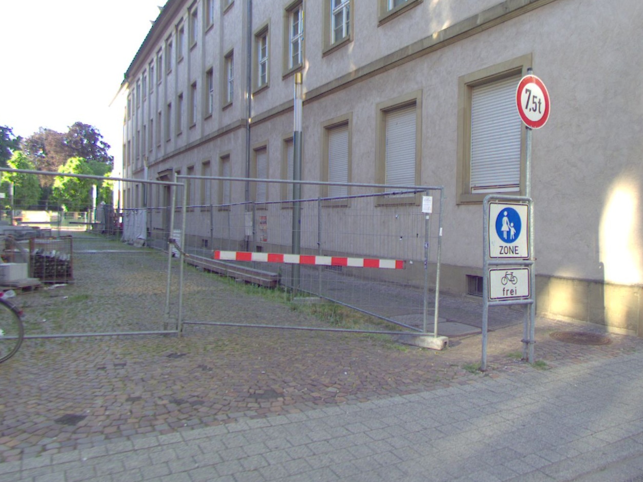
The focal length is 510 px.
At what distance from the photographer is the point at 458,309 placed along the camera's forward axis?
887 centimetres

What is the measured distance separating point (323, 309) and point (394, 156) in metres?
4.82

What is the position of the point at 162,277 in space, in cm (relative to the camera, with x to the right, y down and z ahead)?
(-381, 84, 1235)

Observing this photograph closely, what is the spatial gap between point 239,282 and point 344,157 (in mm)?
4369

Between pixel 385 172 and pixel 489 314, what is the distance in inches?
190

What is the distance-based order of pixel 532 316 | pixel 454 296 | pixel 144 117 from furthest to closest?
pixel 144 117 > pixel 454 296 > pixel 532 316

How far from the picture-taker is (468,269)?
9.68m

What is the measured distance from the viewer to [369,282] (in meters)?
12.0

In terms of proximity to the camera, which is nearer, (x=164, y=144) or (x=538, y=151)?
(x=538, y=151)

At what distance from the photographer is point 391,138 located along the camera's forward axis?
12015 millimetres

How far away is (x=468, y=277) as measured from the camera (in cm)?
969

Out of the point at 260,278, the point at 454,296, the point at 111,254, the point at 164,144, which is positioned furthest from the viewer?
the point at 164,144

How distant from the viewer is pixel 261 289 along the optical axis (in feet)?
34.9

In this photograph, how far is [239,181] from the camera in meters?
19.9

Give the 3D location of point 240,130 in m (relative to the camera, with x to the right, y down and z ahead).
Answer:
(-3.17, -4.16, 19.80)

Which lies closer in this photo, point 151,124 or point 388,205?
point 388,205

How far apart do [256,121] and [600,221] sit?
1385 centimetres

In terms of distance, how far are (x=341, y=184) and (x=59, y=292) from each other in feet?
24.3

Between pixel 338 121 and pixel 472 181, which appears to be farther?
pixel 338 121

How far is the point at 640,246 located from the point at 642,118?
1.67 m

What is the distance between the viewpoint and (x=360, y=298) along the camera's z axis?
10216mm

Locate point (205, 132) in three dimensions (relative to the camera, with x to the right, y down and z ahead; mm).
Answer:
(-5524, -5000, 24370)

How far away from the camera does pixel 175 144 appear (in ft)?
96.7
